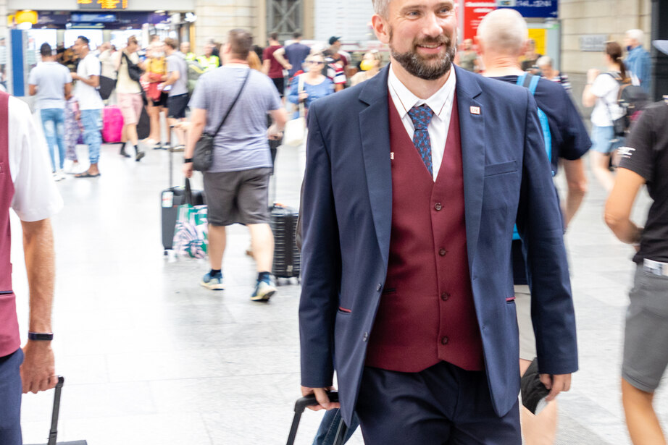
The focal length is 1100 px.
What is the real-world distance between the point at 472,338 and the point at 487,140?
0.47 metres

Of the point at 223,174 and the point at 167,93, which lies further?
the point at 167,93

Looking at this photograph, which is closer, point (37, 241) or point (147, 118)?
point (37, 241)

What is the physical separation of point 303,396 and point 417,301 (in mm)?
435

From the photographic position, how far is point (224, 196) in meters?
7.81

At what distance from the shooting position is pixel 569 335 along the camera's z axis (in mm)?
2820

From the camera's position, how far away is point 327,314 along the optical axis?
2.78 m

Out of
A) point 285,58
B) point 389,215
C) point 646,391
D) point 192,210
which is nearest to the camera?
point 389,215

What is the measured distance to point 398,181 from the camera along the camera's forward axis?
2649 millimetres

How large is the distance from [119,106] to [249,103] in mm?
10998

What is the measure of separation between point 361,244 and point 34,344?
1050mm

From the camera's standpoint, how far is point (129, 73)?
17.2 m

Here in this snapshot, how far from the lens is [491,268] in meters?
2.64

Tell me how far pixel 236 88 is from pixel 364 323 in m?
5.30

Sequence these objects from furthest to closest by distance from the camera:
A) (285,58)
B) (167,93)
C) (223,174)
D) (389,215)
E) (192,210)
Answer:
1. (285,58)
2. (167,93)
3. (192,210)
4. (223,174)
5. (389,215)

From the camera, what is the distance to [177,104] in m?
11.9

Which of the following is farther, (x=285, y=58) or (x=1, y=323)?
(x=285, y=58)

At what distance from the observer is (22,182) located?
2906mm

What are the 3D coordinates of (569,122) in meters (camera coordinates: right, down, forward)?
(0.85, -0.36, 4.09)

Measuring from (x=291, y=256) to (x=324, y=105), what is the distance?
5.88 meters

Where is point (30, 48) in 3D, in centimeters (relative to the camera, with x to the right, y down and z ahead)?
(-792, -456, 2847)

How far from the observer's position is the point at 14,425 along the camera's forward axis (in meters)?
2.87

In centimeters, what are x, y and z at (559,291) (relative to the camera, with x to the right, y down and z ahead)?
(56, 17, 278)
